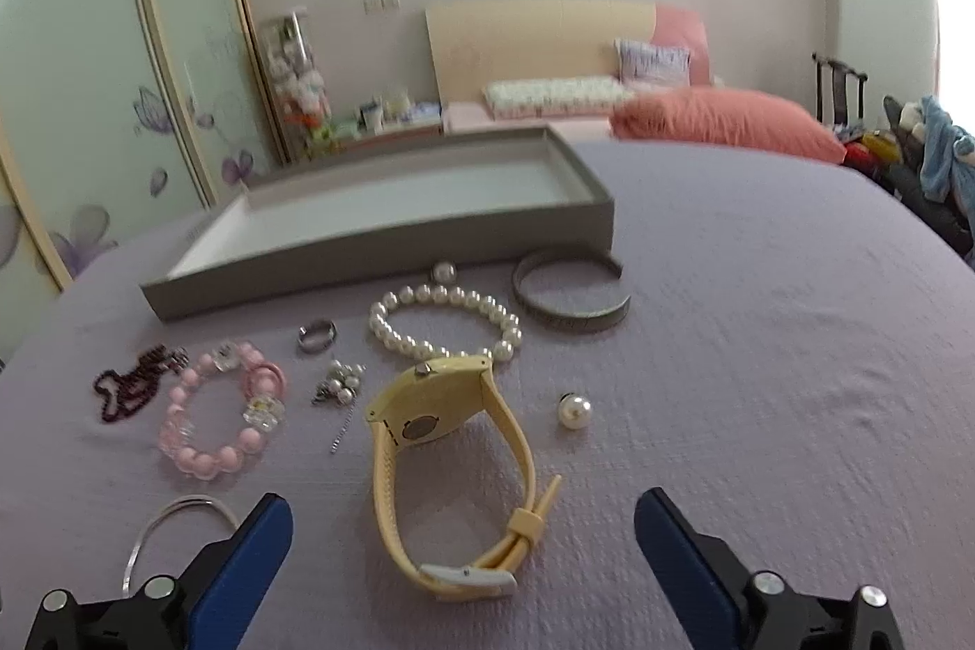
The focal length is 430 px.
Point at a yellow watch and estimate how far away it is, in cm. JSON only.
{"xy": [438, 394], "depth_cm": 14.6}
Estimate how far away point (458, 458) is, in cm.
16.0
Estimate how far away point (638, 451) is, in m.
0.15
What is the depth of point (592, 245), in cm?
24.3
